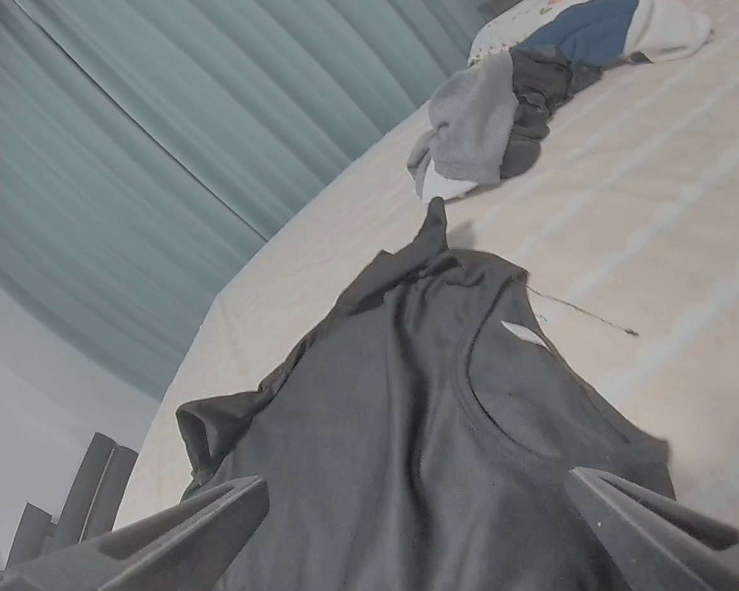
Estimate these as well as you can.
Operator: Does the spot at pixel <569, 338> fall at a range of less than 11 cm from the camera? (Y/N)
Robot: N.
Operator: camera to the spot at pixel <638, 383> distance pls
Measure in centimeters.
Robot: Approximately 13.5 cm.
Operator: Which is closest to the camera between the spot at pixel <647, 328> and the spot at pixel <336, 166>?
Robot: The spot at pixel <647, 328>.
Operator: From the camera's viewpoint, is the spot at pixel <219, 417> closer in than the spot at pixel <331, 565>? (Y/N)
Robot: N.
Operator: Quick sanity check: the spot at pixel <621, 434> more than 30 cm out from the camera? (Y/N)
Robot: N.
